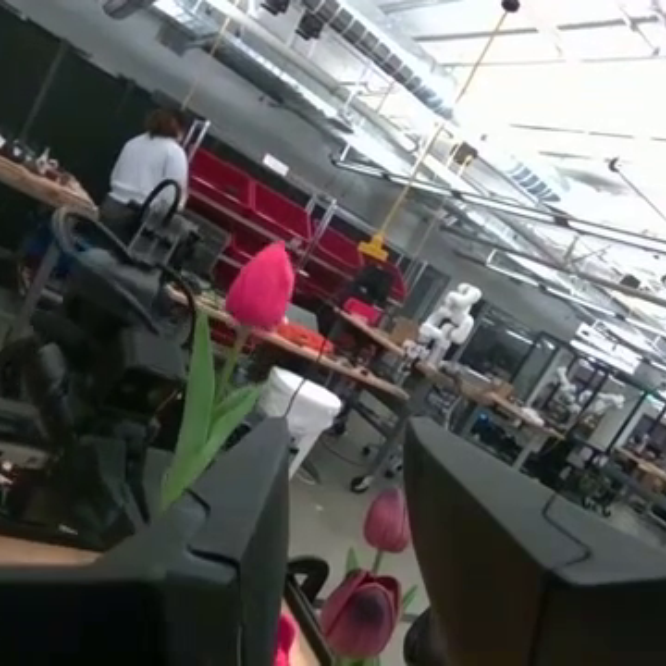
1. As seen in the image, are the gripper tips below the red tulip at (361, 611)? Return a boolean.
False.
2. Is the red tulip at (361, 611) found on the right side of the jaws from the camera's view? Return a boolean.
true
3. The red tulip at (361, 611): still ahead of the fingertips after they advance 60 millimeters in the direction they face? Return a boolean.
true
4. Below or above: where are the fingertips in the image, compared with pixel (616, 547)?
The fingertips appear above pixel (616, 547) in the image.
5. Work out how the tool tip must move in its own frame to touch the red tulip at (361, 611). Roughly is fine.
The fingertips will meet the red tulip at (361, 611) after a gripper-frame move of 1 inch to the right, 6 inches down and 5 inches forward.
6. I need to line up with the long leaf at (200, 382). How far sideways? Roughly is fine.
Laterally, the long leaf at (200, 382) lies away from the gripper tips by 3 inches to the left.
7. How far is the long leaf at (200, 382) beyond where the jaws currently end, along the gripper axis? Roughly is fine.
The fingertips would draw level with the long leaf at (200, 382) after a forward move of 10 inches.
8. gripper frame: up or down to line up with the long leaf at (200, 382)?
For pointing at the long leaf at (200, 382), the required vertical shift in gripper coordinates is down.
